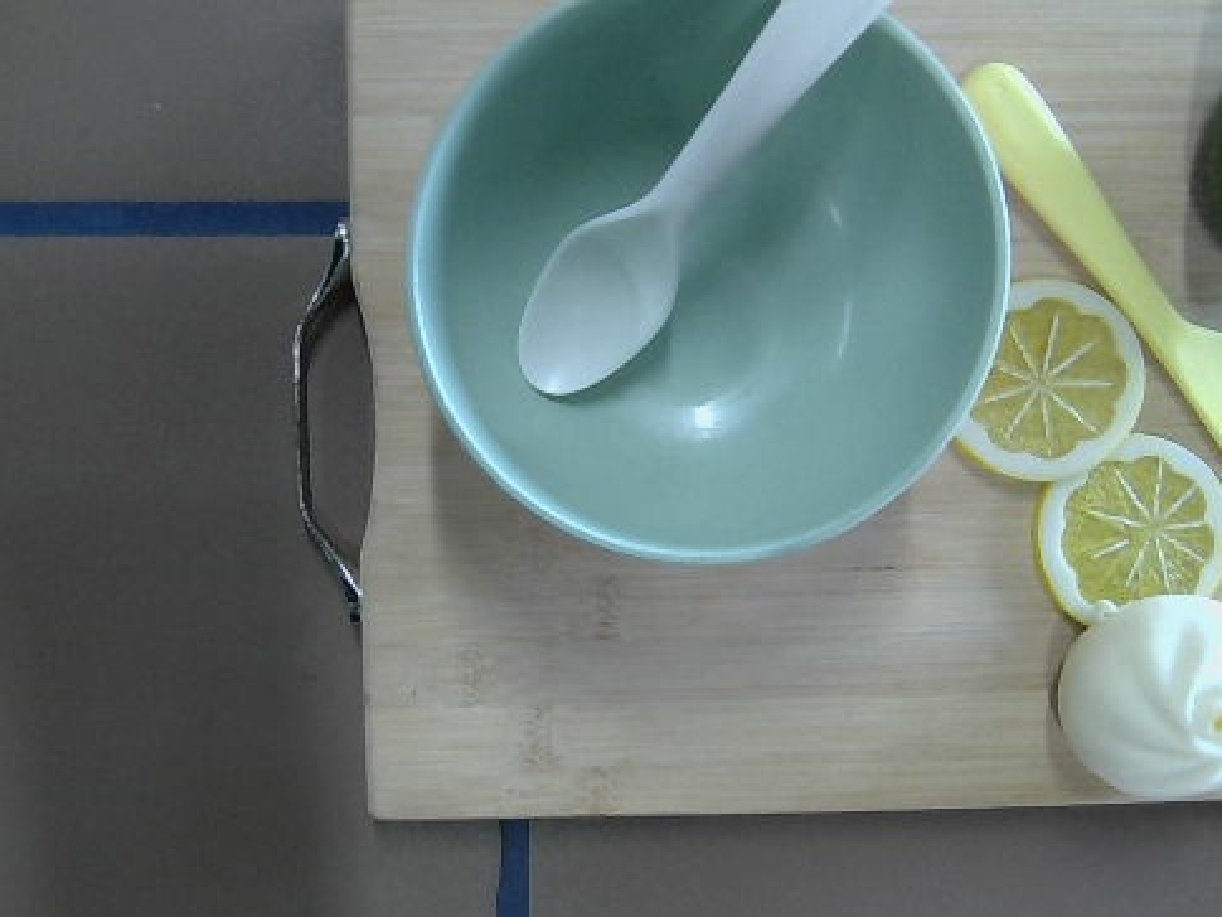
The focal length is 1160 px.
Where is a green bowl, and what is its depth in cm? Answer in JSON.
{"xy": [812, 374], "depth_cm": 30.4}
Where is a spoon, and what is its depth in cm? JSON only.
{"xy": [605, 288], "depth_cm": 29.9}
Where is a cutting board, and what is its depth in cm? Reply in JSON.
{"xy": [550, 676], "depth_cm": 34.2}
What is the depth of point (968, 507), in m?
0.341
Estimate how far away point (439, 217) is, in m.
0.272
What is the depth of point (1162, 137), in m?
0.333
